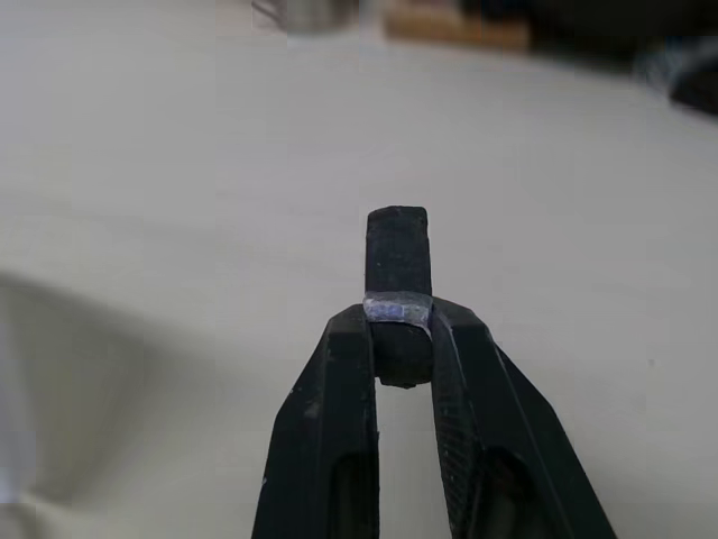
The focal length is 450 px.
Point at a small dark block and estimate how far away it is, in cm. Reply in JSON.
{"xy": [396, 270], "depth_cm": 9.8}
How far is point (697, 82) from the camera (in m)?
0.307
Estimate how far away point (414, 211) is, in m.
0.109
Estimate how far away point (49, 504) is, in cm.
14.4
